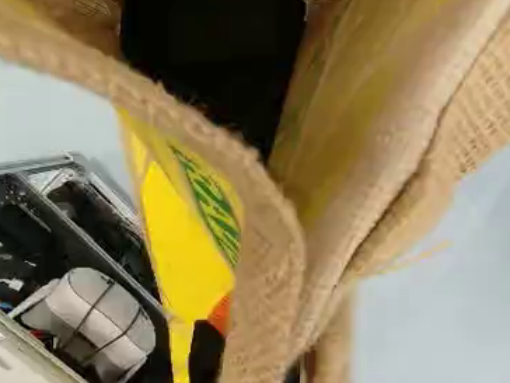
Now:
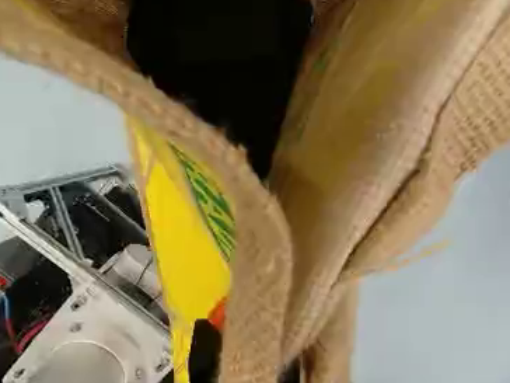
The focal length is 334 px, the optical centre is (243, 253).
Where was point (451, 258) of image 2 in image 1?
[447, 299]
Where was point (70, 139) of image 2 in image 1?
[19, 114]
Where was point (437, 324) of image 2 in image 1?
[422, 367]
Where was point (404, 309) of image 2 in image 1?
[390, 349]
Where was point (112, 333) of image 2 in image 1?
out of view
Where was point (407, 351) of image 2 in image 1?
out of view
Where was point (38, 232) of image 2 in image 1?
out of view
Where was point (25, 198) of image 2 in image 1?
out of view
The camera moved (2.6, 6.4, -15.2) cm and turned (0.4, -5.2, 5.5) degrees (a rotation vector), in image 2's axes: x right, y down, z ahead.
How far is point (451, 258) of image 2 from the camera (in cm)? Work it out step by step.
Match in image 1: (447, 299)
Lens distortion: small
Without the rotation = (447, 299) rotated by (-0.4, 5.2, -5.5) degrees = (495, 282)
Shift in x = 495 - 451 = 44 px
Pixels from centre = 495 - 243 = 252 px
Depth = (focal length * move right - pixels from centre * move ahead) / shift = (334 * 2.6 - 252 * (-15.2)) / 44 = (868.4 - (-3830.4)) / 44 = 4698.8 / 44 = 106.8 cm
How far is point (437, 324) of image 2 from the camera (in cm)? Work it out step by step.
Match in image 1: (422, 367)
Lens distortion: small
Without the rotation = (422, 367) rotated by (-0.4, 5.2, -5.5) degrees = (475, 356)
Shift in x = 475 - 437 = 38 px
Pixels from centre = 475 - 243 = 232 px
Depth = (focal length * move right - pixels from centre * move ahead) / shift = (334 * 2.6 - 232 * (-15.2)) / 38 = (868.4 - (-3526.4)) / 38 = 4394.8 / 38 = 115.7 cm
